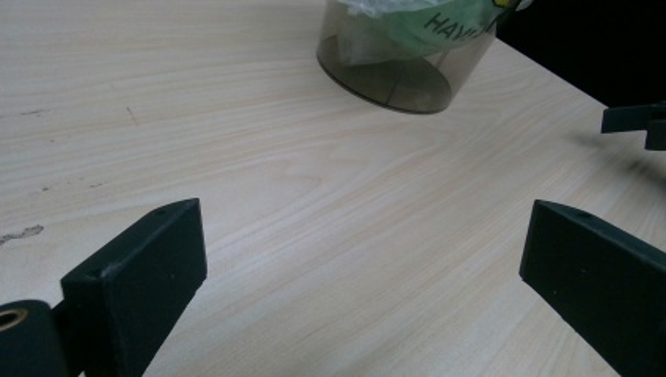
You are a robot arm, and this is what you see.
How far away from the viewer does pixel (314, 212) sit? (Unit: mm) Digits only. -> 195
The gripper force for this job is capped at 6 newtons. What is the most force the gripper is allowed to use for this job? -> The gripper may use at most 6 newtons.
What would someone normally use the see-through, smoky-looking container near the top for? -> It is normally used for holding or storing things.
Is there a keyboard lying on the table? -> No, there's no keyboard.
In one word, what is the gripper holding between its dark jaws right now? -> Nothing
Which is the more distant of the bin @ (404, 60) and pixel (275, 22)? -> pixel (275, 22)
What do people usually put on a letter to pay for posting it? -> A postage stamp
